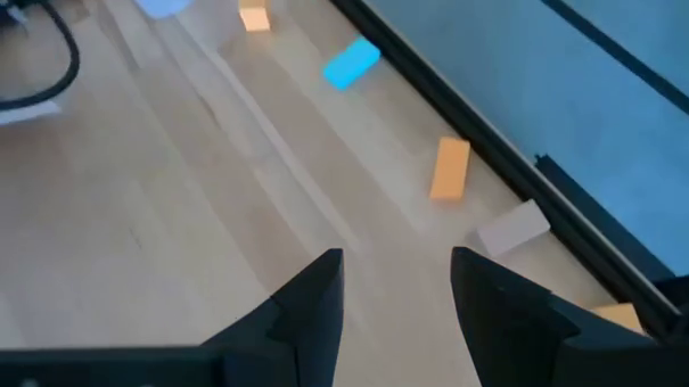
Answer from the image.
**Question:** To tow the orange block at column 450, row 169 further from the centre of the photo, which side of it should the rope be tied to, left or right?
**Answer:** right

**Question:** Looking from the camera, on which side of the teal block at column 350, row 63 would you fail to find the pale wood block at column 513, row 228, left or right?
**Answer:** left

**Question:** Project the centers of the teal block at column 350, row 63 and the pale wood block at column 513, row 228 onto the image's horizontal axis. Which end of the resulting interval, right or left, comes from the pale wood block at column 513, row 228?
**Answer:** right

**Question:** Would the orange block at column 450, row 169 survive a crop that discards everything to the left of the gripper?
**Answer:** yes

